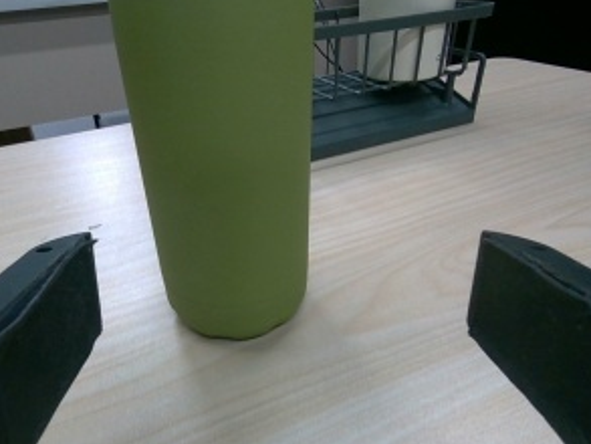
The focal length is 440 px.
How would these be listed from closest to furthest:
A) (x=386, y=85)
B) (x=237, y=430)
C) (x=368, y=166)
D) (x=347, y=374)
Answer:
(x=237, y=430), (x=347, y=374), (x=368, y=166), (x=386, y=85)

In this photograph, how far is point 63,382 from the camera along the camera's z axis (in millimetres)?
77

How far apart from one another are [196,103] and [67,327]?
8.6 cm

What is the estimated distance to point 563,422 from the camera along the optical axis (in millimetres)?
75

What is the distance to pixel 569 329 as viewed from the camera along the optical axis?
0.073m

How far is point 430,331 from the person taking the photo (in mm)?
207

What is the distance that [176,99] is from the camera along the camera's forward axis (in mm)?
139

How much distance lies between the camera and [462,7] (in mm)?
411

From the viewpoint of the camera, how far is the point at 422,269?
9.71 inches

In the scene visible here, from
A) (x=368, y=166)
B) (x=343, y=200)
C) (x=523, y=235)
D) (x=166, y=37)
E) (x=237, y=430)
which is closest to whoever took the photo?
(x=166, y=37)

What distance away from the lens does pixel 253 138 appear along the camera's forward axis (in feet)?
0.494

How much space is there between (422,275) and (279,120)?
13.2 cm

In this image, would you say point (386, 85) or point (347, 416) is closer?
point (347, 416)

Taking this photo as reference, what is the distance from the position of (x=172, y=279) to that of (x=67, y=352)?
11.2cm

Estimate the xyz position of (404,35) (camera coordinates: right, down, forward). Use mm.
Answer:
(88, -153, 368)

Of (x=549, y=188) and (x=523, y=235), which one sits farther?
(x=549, y=188)

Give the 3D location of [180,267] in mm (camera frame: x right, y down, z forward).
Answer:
(-49, 19, 181)

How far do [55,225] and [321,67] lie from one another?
5.484ft

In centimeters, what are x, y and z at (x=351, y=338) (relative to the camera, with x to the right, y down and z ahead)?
(2.5, 5.3, 20.3)

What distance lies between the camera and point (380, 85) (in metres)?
0.404

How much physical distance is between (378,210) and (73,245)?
0.238m

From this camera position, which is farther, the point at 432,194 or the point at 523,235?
the point at 432,194

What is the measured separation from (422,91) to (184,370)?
0.363 metres
